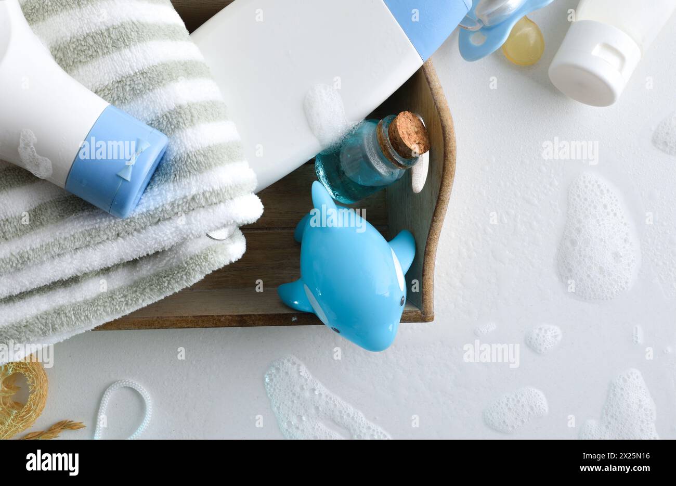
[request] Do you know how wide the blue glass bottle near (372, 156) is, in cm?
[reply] 3.5 cm
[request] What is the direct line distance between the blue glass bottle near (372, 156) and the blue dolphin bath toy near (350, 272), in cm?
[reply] 6.4 cm
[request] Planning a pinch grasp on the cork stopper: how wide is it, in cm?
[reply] 2.3 cm
